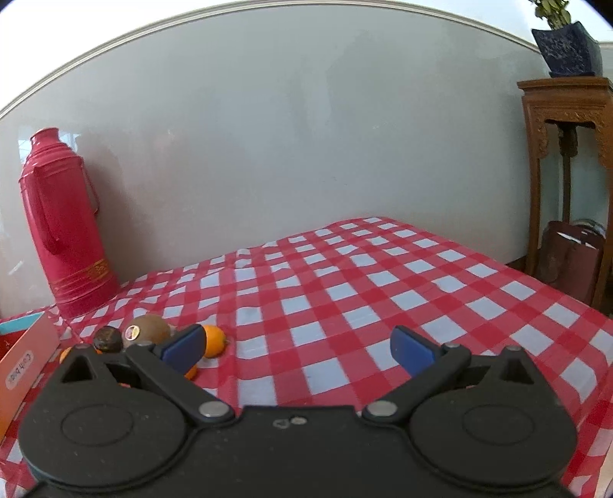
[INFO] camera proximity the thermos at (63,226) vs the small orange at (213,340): the small orange
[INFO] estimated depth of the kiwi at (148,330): 0.259 m
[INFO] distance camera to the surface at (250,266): 0.459 m
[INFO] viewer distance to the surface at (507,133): 0.634 m
